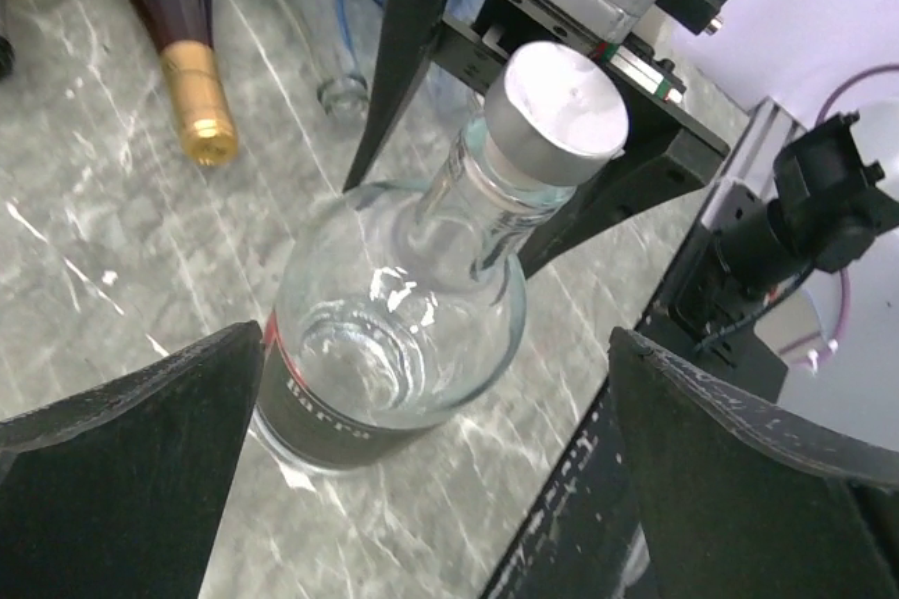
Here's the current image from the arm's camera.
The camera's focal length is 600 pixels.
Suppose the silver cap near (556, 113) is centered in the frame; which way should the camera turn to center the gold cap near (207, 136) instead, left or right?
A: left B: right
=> A
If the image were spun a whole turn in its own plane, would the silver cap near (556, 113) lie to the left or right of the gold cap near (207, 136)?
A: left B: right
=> B
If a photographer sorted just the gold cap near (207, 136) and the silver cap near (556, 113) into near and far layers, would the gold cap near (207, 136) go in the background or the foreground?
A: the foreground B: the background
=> B
